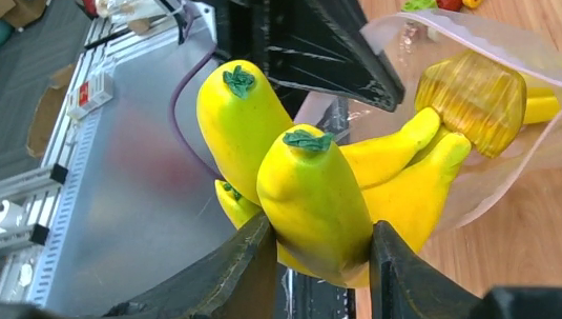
The distance from the camera to the spot at pixel (242, 94) is 12 centimeters.
Measured point to point, the spot at pixel (62, 210) and the spot at pixel (186, 142) are 25 centimeters apart.
A string stretched from the spot at pixel (34, 143) to the spot at pixel (28, 230) would measure 158 centimeters.
Relative to the camera, the spot at pixel (186, 142) sits at a depth of 69 centimeters.
Going straight from the spot at pixel (57, 11) to the spot at pixel (242, 94) covers 393 centimeters.
